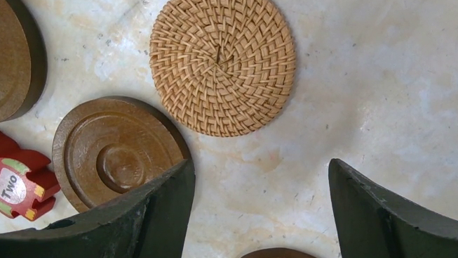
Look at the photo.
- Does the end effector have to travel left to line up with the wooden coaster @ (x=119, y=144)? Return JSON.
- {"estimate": true}
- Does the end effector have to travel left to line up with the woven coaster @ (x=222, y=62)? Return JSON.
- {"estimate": true}
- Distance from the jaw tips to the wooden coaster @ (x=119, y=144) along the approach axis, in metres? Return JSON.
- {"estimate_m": 0.051}
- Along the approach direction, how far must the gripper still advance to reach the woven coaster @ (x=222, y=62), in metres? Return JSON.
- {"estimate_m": 0.073}
